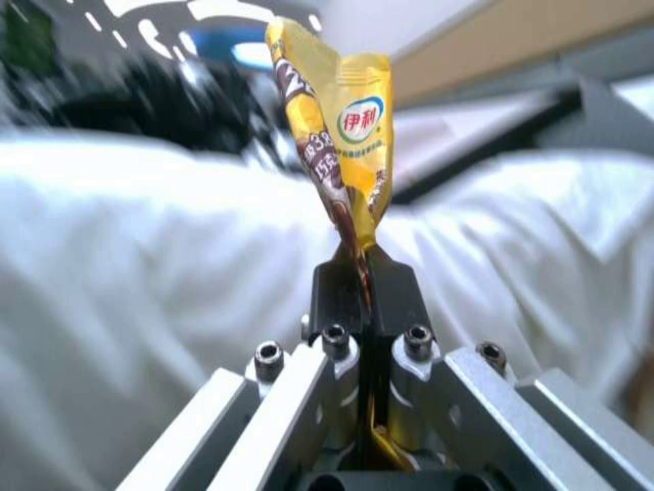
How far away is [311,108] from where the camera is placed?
0.123 metres

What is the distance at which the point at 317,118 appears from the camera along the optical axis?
0.122m

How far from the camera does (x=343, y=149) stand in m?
0.133

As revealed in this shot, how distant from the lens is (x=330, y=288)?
0.394ft

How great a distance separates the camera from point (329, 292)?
118mm

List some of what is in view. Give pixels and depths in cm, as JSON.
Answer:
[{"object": "foil", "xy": [347, 151], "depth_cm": 13.3}]
